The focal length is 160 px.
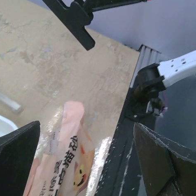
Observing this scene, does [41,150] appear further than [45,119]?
No

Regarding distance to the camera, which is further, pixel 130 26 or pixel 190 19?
pixel 130 26

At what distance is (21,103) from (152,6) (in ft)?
1.919

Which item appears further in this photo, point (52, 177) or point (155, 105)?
point (155, 105)

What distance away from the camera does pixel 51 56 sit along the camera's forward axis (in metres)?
0.594

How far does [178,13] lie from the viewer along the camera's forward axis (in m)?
0.600

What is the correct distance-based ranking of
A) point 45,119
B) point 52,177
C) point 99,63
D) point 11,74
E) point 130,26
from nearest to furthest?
point 52,177 → point 45,119 → point 11,74 → point 99,63 → point 130,26

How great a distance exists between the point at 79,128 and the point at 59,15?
0.201 meters

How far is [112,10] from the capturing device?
67.2 centimetres

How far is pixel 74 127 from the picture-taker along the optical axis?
1.034 feet

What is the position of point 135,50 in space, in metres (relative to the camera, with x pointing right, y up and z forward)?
(0.169, 0.214, 0.733)

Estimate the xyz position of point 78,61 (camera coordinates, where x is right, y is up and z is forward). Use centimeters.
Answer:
(-7.4, 14.0, 61.6)

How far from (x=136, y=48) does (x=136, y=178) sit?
0.573m

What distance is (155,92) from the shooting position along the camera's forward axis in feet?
1.555

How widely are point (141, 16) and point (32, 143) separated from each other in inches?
26.85

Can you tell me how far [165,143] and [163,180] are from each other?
21 millimetres

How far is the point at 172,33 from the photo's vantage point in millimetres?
665

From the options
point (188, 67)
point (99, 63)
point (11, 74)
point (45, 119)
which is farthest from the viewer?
point (99, 63)

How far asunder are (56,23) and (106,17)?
8.59 inches

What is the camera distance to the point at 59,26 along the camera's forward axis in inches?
26.82

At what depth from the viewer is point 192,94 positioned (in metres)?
0.674

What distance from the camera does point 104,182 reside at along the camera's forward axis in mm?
430

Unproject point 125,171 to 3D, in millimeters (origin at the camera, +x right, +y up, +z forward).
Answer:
(77, -208, 454)
